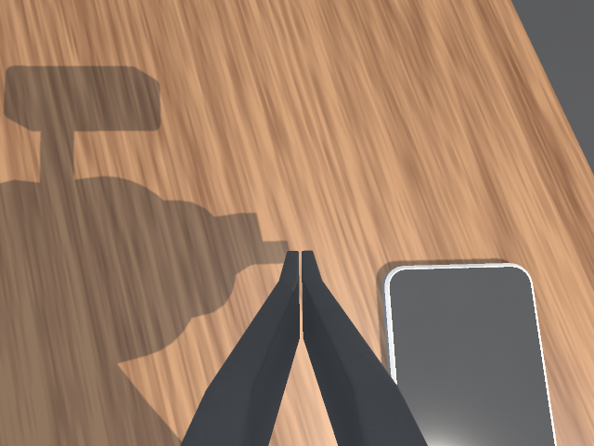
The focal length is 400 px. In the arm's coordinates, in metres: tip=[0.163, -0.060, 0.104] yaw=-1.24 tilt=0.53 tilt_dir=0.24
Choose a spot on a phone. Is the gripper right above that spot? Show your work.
Phone: at (469, 354)
Going straight down, the gripper lands at: (294, 285)
Offset right in the image ≈ 0.082 m
Offset up in the image ≈ -0.033 m
Image right, in the arm's axes = (cos(yaw), sin(yaw)) = (cos(-1.24), sin(-1.24)) = (0.325, -0.946)
Image up, in the arm's axes = (-sin(yaw), cos(yaw)) = (0.946, 0.325)
Move = offset right · image right + offset up · image up = 0.082 · (0.325, -0.946) + (-0.033) · (0.946, 0.325) = (-0.005, -0.088) m
Goal = tip + move = (0.163, -0.060) + (-0.005, -0.088) = (0.158, -0.148) m
Length of the move = √((-0.005)² + (-0.088)²) = 0.088 m
Lined up (within 0.02 m)? 0.088 ≥ 0.02, so no
